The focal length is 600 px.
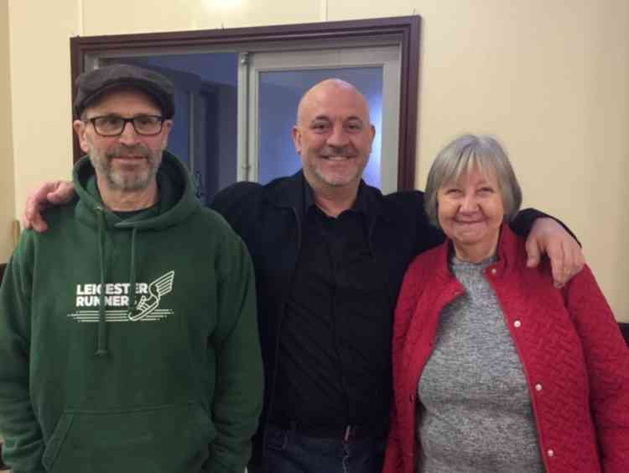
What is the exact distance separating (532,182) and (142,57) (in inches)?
81.4

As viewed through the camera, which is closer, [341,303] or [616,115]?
[341,303]

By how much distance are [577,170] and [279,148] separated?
4.70 ft

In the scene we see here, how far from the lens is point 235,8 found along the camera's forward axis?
2793 millimetres

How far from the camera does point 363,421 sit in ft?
5.24

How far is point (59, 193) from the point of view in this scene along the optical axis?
1386mm

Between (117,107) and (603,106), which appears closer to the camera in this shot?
(117,107)

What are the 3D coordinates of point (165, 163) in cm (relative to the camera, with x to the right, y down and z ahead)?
(-38, -18, 152)

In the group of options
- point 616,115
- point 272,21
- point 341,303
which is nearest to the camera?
point 341,303

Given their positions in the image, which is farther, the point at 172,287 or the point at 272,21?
the point at 272,21

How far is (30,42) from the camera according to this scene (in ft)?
10.4

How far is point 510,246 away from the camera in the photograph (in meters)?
1.42

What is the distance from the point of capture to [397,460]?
1552 millimetres

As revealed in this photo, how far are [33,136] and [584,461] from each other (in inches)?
119

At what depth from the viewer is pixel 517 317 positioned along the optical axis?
4.36ft

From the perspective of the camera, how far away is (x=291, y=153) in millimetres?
3119

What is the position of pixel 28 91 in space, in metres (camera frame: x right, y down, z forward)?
(-1.53, -0.77, 3.20)

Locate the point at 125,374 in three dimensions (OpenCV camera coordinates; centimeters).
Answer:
(-41, 30, 131)

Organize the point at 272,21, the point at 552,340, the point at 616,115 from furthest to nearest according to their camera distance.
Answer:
the point at 272,21
the point at 616,115
the point at 552,340

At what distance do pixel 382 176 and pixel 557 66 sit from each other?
878mm

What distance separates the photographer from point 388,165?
281 centimetres

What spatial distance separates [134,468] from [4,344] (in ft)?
1.31

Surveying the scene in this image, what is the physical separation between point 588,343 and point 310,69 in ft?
6.39
